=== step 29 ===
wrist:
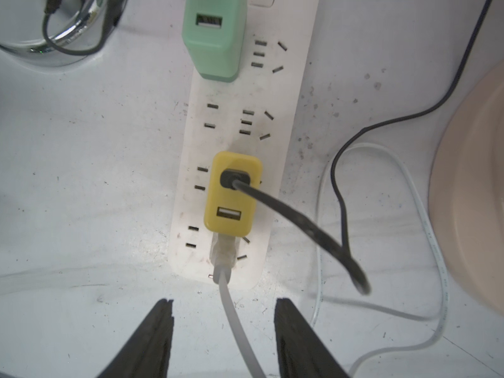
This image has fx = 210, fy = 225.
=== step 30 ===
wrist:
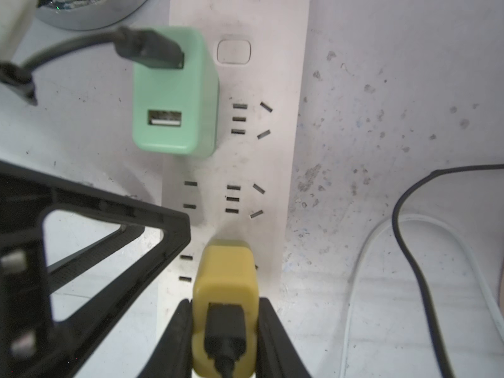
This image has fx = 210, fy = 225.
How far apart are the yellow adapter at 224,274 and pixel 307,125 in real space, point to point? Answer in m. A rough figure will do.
0.11
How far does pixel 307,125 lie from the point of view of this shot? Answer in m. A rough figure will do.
0.15
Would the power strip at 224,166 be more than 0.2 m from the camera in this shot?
no
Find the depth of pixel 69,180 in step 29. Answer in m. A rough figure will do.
0.18
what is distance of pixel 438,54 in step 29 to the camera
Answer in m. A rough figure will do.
0.18
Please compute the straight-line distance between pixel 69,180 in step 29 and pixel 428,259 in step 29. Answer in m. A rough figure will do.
0.32
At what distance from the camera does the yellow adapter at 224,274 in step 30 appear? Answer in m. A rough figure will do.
0.08
